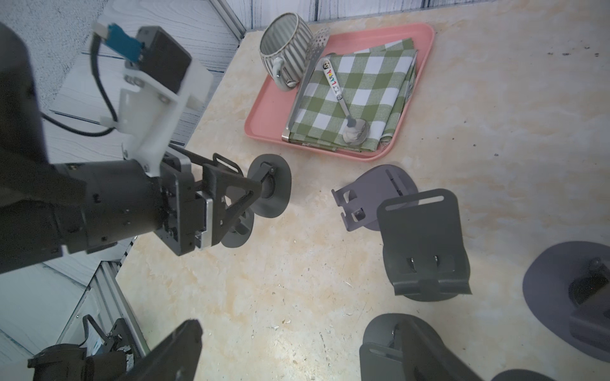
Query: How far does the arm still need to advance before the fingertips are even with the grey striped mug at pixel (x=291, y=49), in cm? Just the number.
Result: 35.6
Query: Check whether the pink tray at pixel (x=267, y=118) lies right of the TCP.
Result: no
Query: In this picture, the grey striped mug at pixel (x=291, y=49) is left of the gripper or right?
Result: left
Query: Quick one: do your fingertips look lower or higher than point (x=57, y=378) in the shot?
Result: higher
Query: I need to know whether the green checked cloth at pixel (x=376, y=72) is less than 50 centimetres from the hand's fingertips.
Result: yes
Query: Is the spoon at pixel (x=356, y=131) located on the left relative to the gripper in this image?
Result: no
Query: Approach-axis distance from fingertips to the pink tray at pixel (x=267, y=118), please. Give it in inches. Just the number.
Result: 15.8
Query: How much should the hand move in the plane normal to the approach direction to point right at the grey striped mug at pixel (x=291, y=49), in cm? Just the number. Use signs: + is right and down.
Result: (-1.9, -14.0)
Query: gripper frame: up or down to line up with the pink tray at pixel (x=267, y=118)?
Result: up
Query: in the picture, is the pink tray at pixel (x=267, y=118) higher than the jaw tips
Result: yes
